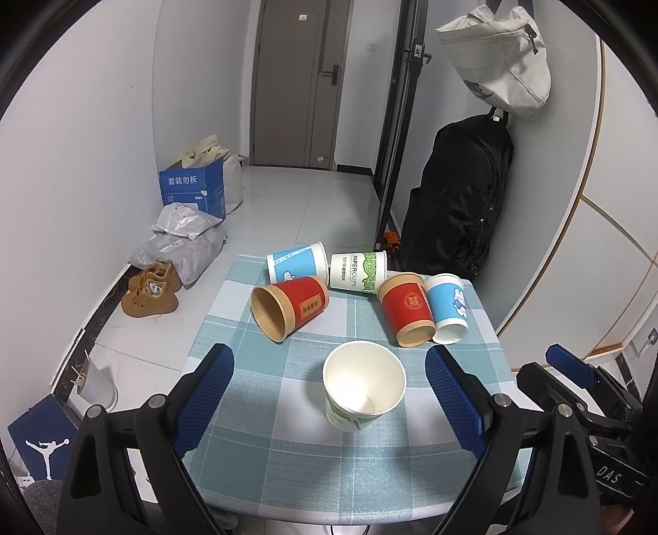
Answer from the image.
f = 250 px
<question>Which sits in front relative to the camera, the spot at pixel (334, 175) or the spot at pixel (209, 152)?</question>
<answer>The spot at pixel (209, 152)</answer>
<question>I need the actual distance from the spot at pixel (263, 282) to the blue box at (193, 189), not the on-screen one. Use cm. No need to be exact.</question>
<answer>99 centimeters</answer>
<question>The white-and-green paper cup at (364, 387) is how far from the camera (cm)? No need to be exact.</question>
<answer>25 centimeters</answer>
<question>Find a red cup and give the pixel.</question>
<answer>(290, 307)</answer>
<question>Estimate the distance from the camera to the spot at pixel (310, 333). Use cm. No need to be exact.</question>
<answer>32 centimeters</answer>
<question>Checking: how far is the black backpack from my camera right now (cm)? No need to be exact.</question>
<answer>46 centimeters</answer>
